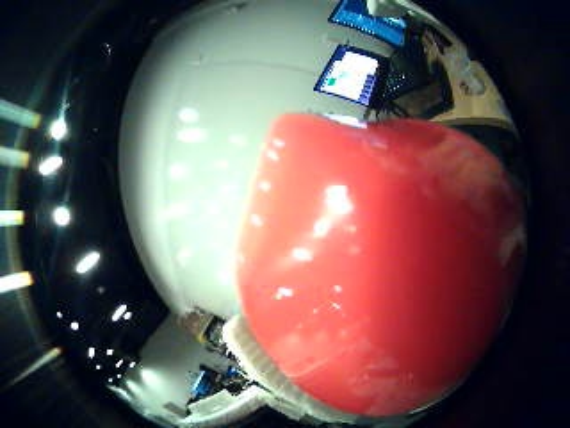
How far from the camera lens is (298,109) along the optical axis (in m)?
0.569

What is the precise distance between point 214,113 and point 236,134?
24.2 centimetres

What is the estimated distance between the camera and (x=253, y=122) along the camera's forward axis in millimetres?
650

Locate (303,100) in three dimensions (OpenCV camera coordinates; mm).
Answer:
(98, -545, 544)

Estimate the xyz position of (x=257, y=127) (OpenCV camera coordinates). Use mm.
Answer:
(-145, -458, 658)

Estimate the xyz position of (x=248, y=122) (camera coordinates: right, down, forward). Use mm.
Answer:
(-199, -499, 657)

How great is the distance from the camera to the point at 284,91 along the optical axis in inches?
21.45

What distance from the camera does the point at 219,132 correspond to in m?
0.721

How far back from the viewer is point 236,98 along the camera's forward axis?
0.622 metres

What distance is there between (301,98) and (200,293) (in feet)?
7.840

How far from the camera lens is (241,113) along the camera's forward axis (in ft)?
2.120

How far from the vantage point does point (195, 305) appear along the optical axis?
1.827 meters

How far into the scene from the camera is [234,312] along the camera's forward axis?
4.817 feet

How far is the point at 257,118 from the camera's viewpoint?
0.639 meters

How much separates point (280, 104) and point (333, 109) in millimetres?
270
